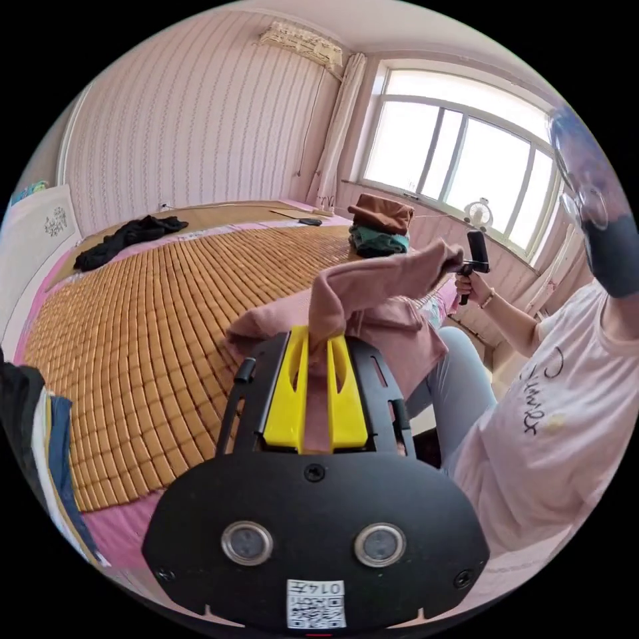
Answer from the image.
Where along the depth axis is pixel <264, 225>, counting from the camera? 39.1 inches
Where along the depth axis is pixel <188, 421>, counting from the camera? 8.2 inches
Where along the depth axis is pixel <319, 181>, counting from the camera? 79.0 inches
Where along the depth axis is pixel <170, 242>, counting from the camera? 24.6 inches
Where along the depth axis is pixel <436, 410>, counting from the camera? 19.0 inches
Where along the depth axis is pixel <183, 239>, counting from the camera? 27.2 inches
